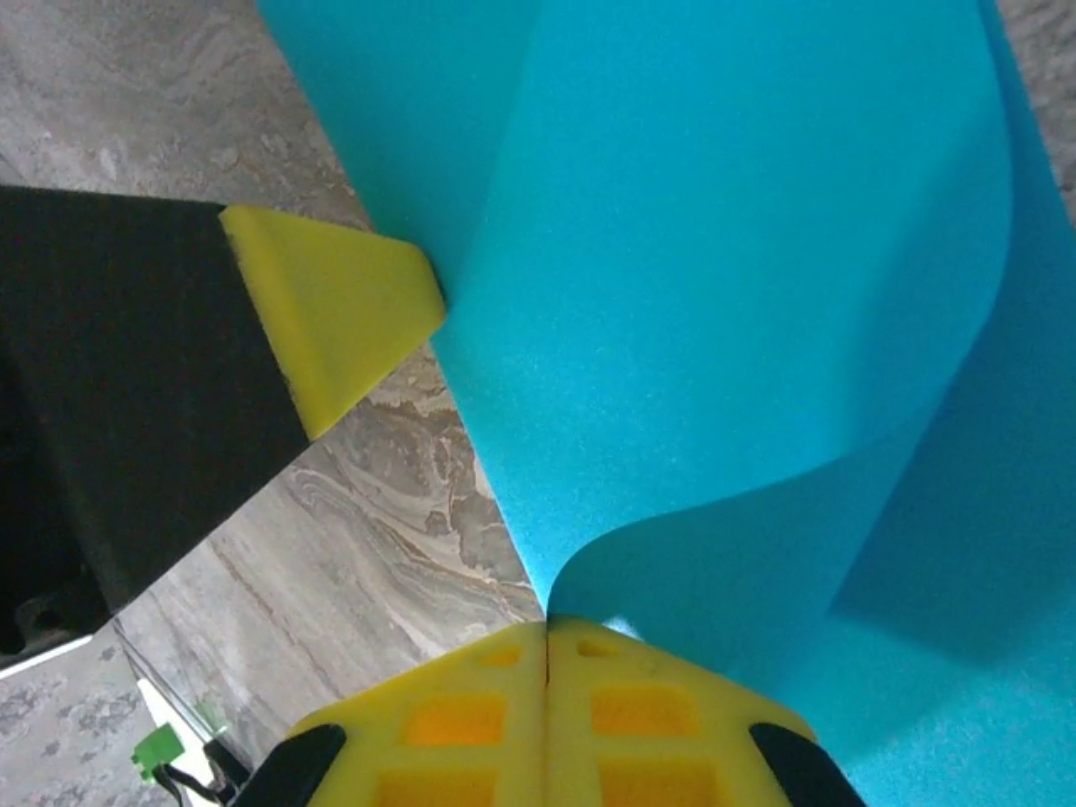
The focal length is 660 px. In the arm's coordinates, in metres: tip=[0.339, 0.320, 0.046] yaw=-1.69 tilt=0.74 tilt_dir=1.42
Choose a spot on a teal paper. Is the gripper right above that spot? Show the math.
Teal paper: pixel (718, 234)
Going straight down, the gripper lands at: (647, 568)
Offset right in the picture ≈ 0.007 m
Offset up in the picture ≈ 0.055 m
Picture right, in the arm's axes = (cos(yaw), sin(yaw)) = (cos(-1.69), sin(-1.69)) = (-0.119, -0.993)
Picture up, in the arm's axes = (-sin(yaw), cos(yaw)) = (0.993, -0.119)
Move = offset right × picture right + offset up × picture up = 0.007 × (-0.119, -0.993) + 0.055 × (0.993, -0.119) = (0.054, -0.013) m
New position = tip + move = (0.339, 0.320) + (0.054, -0.013) = (0.393, 0.307) m
Length of the move = √(0.054² + (-0.013)²) = 0.056 m
Lined up (within 0.02 m)? 0.056 ≥ 0.02, so no
